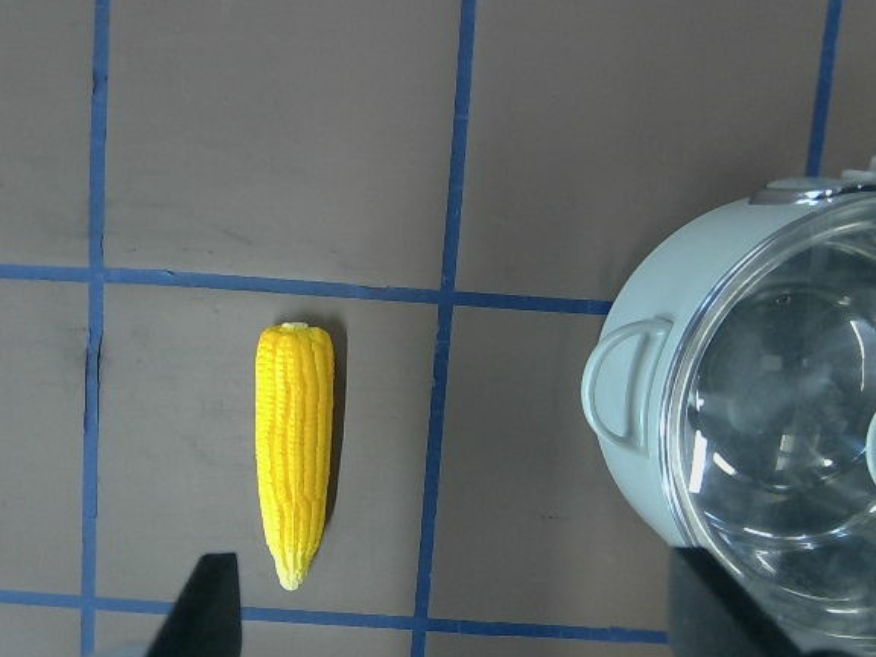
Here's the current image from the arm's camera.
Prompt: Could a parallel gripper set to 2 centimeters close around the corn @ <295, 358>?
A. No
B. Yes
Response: A.

